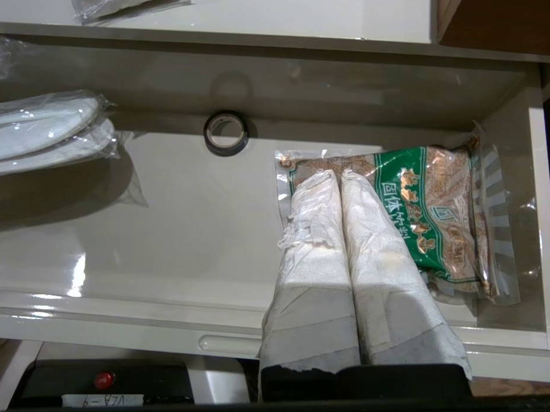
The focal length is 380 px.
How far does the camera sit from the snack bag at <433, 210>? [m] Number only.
0.462
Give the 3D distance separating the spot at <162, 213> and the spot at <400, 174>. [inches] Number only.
12.8
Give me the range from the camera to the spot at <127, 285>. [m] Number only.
0.514
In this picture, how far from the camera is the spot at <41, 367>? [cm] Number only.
63.4
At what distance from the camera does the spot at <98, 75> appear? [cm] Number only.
47.2
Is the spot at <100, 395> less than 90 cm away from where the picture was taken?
Yes
